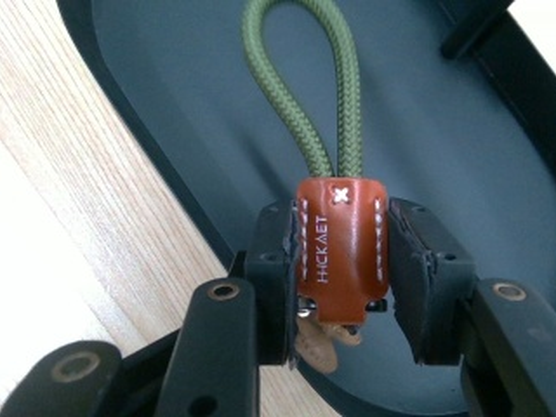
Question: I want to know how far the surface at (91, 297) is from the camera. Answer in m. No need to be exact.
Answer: roughly 0.17 m

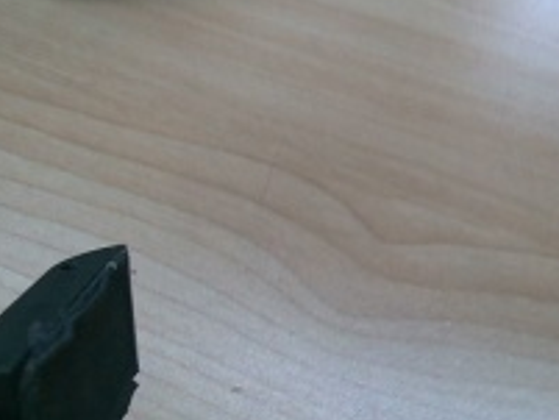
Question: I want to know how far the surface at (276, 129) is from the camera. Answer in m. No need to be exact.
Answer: roughly 0.19 m

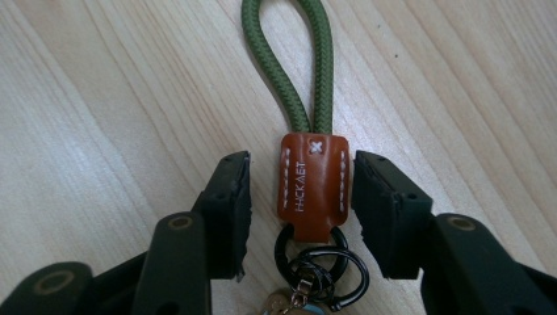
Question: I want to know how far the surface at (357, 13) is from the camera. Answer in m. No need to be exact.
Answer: roughly 0.11 m

